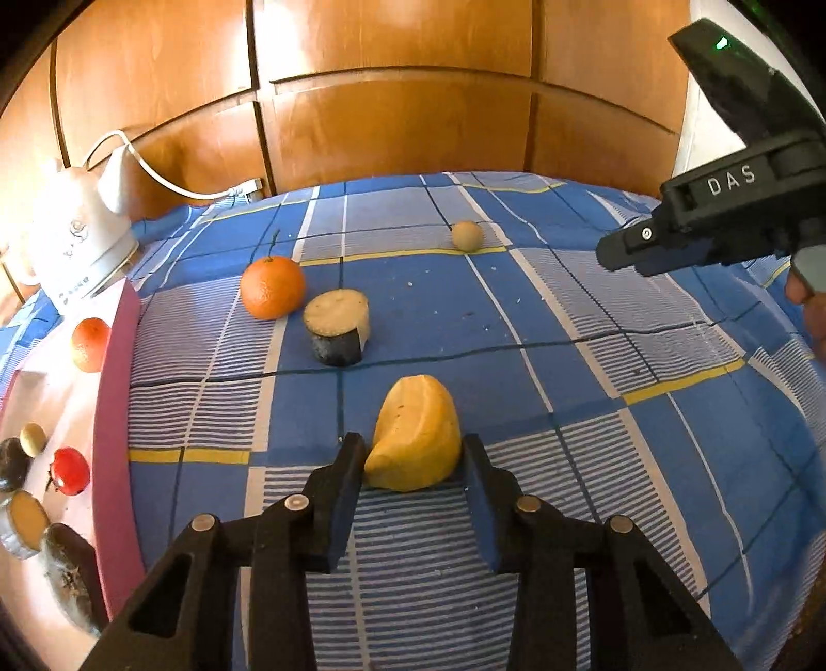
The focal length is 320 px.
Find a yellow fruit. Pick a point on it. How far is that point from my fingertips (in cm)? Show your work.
Where the fingertips would meet: pixel (410, 443), depth ~ 13.1 cm
Yellow fruit: pixel (417, 438), depth ~ 9.9 cm
Ahead = object depth - fingertip depth = 9.9 - 13.1 = -3.2 cm
Right of the fingertips ~ 0.2 cm
Down from the fingertips ~ -1.0 cm
Straight-line distance = sqrt(ahead**2 + right**2 + down**2) = sqrt((-3.2)**2 + 0.2**2 + (-1.0)**2) = 3.4 cm
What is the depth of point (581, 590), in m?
0.079
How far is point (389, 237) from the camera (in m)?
0.253
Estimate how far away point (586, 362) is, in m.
0.158
